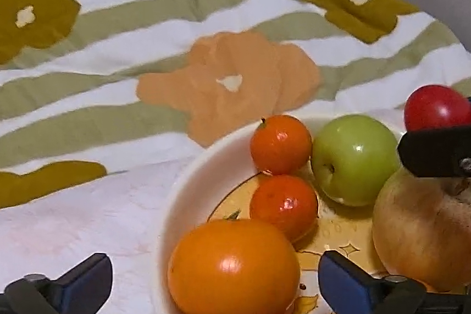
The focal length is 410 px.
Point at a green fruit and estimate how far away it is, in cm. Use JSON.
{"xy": [355, 158], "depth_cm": 21.6}
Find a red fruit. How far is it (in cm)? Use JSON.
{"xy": [435, 105], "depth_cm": 14.3}
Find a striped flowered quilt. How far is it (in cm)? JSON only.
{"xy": [44, 83], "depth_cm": 63.6}
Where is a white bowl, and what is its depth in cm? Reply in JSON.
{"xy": [223, 165], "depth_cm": 24.6}
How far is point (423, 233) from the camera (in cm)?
16.7
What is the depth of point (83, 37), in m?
0.678
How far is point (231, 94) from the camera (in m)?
0.595
